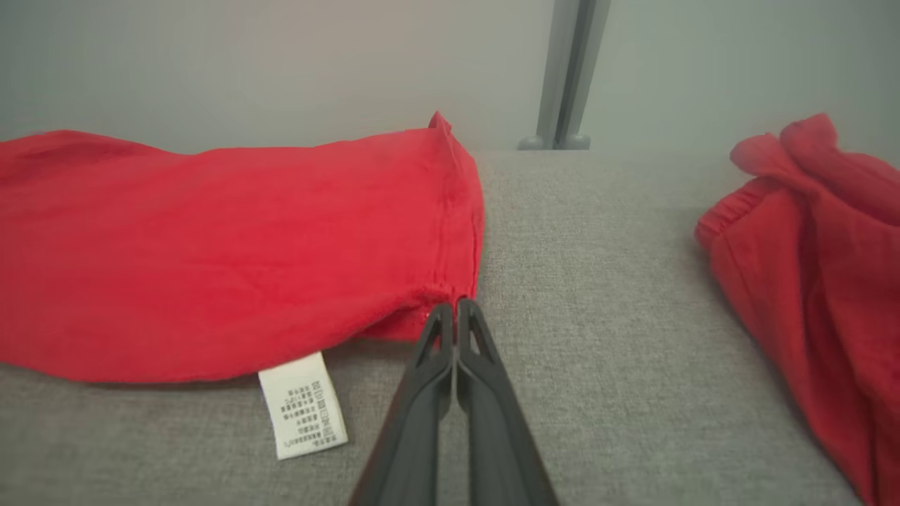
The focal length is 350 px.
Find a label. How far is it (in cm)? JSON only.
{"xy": [298, 388], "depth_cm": 12.7}
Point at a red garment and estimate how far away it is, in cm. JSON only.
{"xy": [198, 266], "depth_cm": 17.5}
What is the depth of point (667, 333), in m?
0.154
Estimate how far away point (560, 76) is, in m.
0.487
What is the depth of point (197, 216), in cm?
20.1
